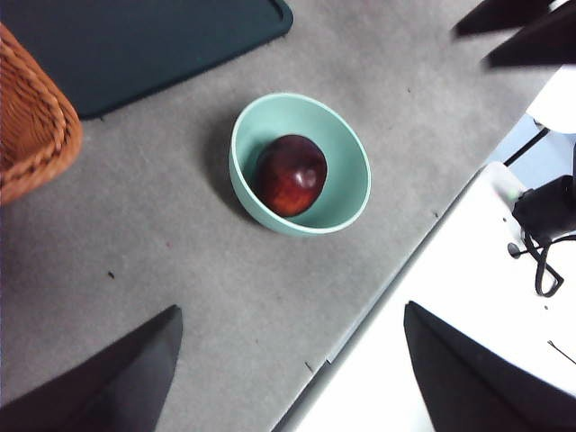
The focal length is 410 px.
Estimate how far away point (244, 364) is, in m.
0.296
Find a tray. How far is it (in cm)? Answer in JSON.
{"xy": [136, 46], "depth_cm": 35.0}
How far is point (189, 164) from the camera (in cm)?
33.6
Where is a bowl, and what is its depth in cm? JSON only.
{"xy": [347, 193], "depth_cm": 34.8}
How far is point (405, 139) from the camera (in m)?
0.464
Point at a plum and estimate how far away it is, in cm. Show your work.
Position in the image: (292, 174)
Edges: (264, 155), (318, 195)
Size in the image = √((318 - 264)² + (195 - 155)²) = 67 px
True size ≈ 5.4 cm
Distance from the camera = focal length × true size / size in the image = 410 × 5.4 / 67 = 33.0 cm
